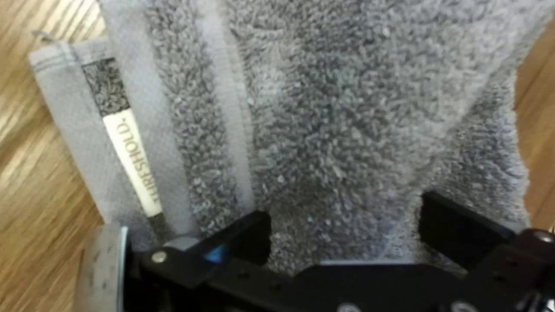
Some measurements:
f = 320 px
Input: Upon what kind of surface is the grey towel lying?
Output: The grey towel is lying on a brown wooden surface.
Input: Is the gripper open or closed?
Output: The gripper is open.
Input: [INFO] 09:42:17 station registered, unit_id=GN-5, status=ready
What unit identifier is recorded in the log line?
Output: The unit identifier recorded in the log line is GN-5.
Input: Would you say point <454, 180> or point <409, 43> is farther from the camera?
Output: point <454, 180>
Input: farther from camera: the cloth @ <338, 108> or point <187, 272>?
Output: the cloth @ <338, 108>
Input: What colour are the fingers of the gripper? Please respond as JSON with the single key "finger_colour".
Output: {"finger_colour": "black"}
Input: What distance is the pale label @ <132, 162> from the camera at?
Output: around 11.6 centimeters
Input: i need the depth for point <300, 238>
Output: around 13.5 centimeters
